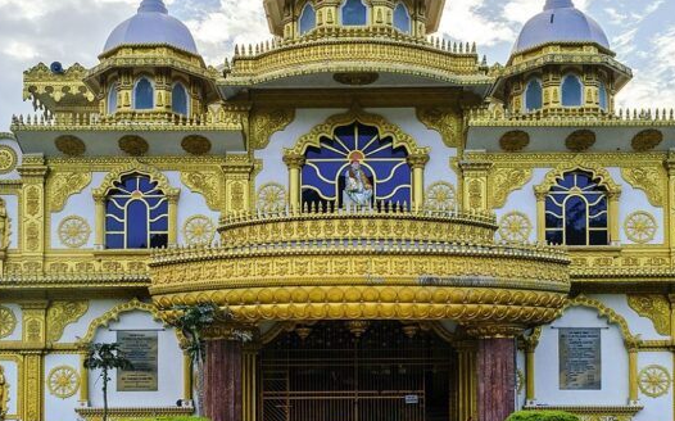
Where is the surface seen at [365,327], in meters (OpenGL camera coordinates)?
(0.61, -2.60, -23.07)

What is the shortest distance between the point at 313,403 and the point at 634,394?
25.9 ft

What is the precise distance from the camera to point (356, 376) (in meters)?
25.4

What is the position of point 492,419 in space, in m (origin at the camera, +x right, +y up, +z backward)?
(3.30, -4.45, -22.24)

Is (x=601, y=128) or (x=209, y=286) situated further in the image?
(x=601, y=128)

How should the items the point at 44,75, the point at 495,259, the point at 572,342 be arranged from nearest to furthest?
the point at 495,259 < the point at 572,342 < the point at 44,75

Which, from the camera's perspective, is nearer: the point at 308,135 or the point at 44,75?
the point at 308,135

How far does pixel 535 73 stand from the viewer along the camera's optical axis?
92.1 ft

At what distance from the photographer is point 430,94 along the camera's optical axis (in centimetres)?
2605

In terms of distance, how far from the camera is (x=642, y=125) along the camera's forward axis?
25.8m

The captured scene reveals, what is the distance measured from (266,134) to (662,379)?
1168 cm

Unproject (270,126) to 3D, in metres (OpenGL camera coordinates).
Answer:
(-1.73, 2.16, -26.63)

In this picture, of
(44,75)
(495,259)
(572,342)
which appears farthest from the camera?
(44,75)

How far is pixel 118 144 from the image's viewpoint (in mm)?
26287

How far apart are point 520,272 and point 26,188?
1276 cm

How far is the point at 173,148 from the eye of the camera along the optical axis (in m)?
26.5

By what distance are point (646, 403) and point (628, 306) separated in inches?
95.1

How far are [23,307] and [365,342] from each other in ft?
28.1

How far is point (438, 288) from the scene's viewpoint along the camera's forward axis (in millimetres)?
20382

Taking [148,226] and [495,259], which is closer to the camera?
[495,259]

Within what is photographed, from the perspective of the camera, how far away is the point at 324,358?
84.0 ft

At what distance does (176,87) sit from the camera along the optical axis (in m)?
28.5

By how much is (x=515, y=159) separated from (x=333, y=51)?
216 inches
